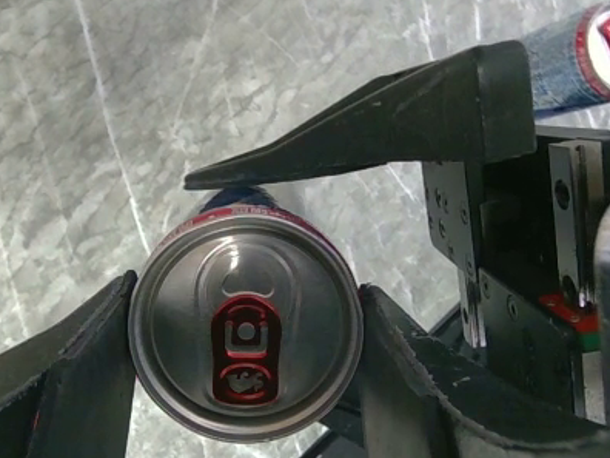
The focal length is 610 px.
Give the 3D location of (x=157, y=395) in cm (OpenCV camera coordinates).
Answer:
(-3.3, 3.7, 13.3)

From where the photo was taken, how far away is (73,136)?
1.122 feet

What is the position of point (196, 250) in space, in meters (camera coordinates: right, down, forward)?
(-0.023, 0.005, 0.128)

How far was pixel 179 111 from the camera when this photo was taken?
36.5 centimetres

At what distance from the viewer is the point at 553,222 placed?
146mm

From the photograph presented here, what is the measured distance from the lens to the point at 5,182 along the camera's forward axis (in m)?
0.33

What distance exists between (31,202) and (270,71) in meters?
0.17

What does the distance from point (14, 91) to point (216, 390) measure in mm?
270

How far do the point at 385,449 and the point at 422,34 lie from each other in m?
0.37

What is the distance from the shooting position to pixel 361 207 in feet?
1.34

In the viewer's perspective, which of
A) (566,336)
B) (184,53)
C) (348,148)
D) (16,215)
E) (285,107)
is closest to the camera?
(566,336)

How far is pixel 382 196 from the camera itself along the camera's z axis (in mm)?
416

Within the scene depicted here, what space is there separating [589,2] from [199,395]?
486 mm

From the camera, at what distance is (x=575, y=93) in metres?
0.33

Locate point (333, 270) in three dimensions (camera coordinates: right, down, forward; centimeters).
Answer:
(0.6, 0.9, 13.2)

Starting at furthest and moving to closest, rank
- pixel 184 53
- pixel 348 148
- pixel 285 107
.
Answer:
pixel 285 107 → pixel 184 53 → pixel 348 148

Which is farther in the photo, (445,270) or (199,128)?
(445,270)

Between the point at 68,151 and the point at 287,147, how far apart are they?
222 mm

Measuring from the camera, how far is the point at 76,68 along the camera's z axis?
343 mm

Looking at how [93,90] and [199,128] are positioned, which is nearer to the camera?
[93,90]

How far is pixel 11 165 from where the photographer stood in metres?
0.33

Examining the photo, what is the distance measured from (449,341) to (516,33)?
0.778 feet

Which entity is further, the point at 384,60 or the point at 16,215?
the point at 384,60
